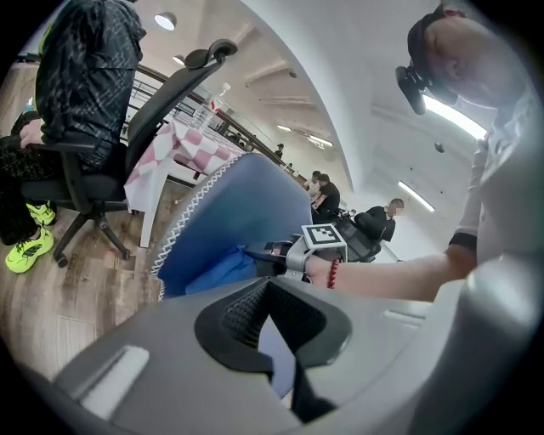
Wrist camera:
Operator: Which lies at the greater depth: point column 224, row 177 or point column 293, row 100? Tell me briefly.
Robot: Point column 293, row 100 lies farther out.
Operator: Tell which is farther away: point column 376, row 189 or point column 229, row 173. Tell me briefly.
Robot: Point column 376, row 189, by depth.
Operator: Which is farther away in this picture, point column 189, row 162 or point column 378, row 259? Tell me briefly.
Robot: That would be point column 378, row 259.
